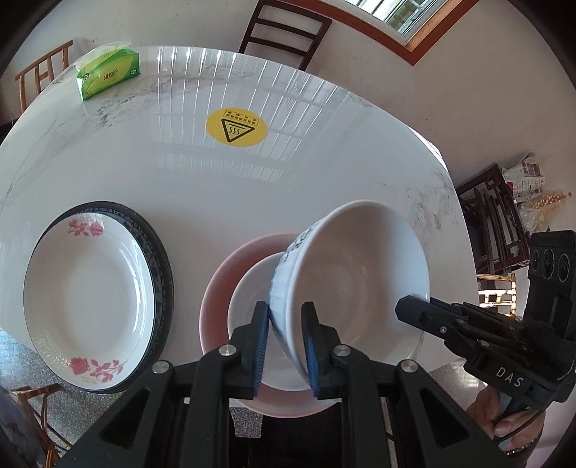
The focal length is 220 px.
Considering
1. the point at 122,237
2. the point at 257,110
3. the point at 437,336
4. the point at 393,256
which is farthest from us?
the point at 257,110

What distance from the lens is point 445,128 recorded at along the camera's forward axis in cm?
110.6

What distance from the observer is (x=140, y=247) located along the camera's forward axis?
16.9 cm

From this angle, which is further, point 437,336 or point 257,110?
point 257,110

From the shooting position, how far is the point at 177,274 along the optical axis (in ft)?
0.698

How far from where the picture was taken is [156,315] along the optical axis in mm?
161

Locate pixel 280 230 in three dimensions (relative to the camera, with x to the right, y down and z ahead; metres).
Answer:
(-0.004, -0.022, 0.274)

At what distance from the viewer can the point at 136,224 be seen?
187mm

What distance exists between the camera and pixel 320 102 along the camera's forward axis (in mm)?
415

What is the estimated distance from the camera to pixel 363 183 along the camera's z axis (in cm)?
36.5

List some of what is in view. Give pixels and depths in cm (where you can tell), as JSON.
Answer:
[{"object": "yellow warning sticker", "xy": [236, 127], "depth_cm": 30.5}, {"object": "dark-rimmed plate", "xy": [158, 248], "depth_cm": 19.0}, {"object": "pink bowl", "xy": [219, 288], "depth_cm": 15.0}, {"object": "white flowered plate", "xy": [86, 298]}, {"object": "green tissue pack", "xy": [107, 73]}, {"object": "round white marble table", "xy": [306, 172], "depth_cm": 32.1}]

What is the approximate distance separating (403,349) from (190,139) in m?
0.345

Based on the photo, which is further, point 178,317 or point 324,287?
point 178,317

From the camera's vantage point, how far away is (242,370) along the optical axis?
7.1cm

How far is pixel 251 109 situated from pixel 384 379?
16.05 inches

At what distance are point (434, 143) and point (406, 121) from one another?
1.154 ft

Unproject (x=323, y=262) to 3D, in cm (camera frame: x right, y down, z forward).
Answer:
(2.7, 1.0, 14.9)

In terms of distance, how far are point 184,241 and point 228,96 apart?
0.942 ft
